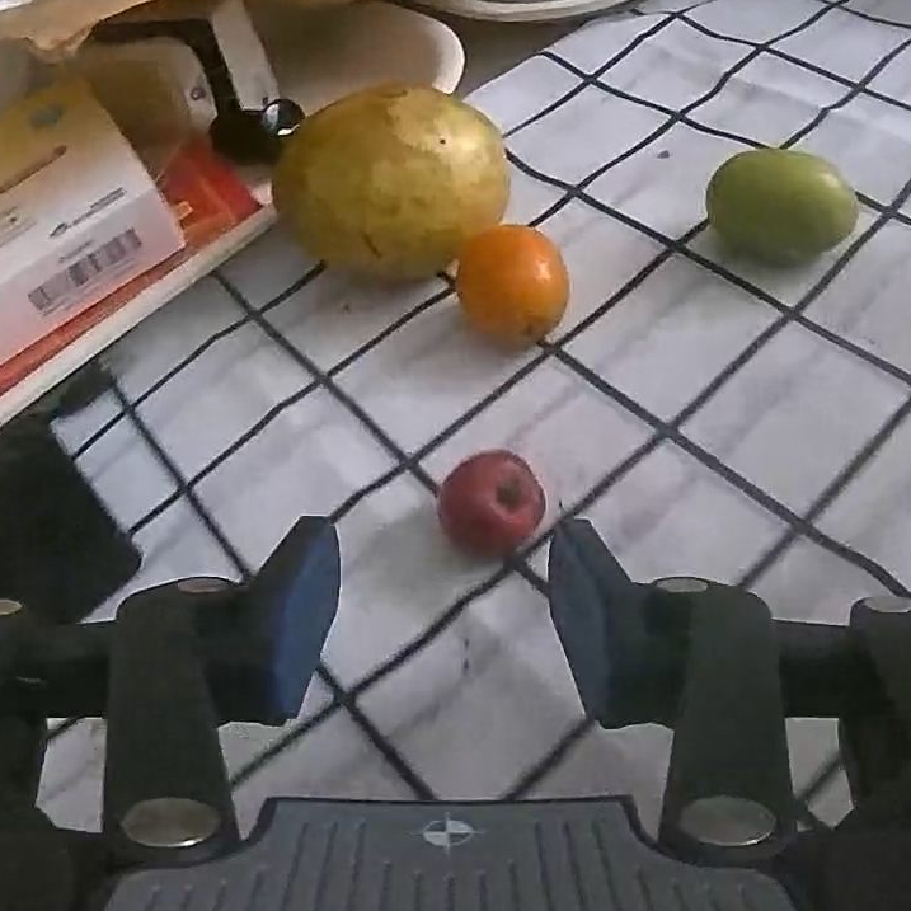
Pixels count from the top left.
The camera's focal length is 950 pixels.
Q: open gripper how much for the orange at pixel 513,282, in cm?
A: roughly 2.8 cm
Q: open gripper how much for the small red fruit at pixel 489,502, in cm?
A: roughly 2.3 cm
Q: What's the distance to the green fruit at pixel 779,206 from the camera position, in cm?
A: I'd say 22.6 cm.
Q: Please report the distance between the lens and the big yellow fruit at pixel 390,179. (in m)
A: The camera is 0.239 m from the big yellow fruit at pixel 390,179.
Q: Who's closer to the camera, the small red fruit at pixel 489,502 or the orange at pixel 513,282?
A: Closer: the small red fruit
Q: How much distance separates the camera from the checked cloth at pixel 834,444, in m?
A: Somewhere near 0.196 m.
